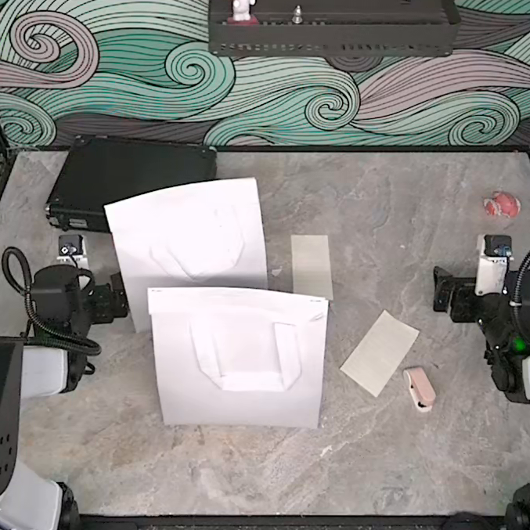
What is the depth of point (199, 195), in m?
0.841
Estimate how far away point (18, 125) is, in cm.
123.5
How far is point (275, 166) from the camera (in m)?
1.214
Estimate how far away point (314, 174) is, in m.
1.197
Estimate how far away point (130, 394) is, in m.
0.889
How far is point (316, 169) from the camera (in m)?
1.203
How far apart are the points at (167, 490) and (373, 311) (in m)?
0.436
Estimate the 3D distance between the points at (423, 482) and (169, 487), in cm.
36.2
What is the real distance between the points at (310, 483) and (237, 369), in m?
0.203
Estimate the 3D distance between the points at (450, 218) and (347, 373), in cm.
39.8
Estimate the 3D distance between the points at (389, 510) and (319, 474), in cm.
10.5
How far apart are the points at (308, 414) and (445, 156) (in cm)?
67.1
